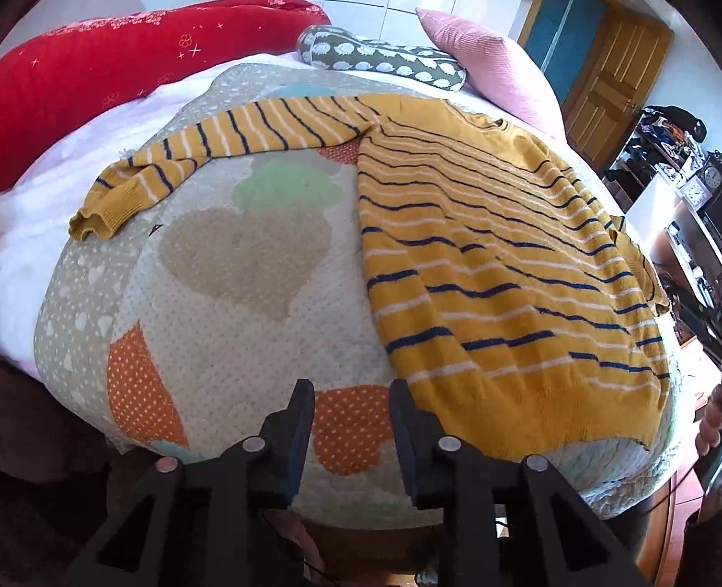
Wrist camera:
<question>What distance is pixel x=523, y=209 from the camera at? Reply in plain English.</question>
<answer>Pixel x=523, y=209 sits 11.6in from the camera.</answer>
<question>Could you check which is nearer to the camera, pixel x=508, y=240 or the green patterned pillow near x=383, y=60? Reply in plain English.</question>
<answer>Of the green patterned pillow near x=383, y=60 and pixel x=508, y=240, the one nearer the lens is pixel x=508, y=240.</answer>
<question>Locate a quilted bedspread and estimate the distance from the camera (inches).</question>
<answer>x=239, y=332, 6.2in</answer>
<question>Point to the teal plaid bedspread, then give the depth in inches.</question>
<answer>I can't tell, because I don't see any teal plaid bedspread.</answer>
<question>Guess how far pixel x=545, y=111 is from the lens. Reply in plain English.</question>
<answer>The image puts pixel x=545, y=111 at a depth of 21.2in.</answer>
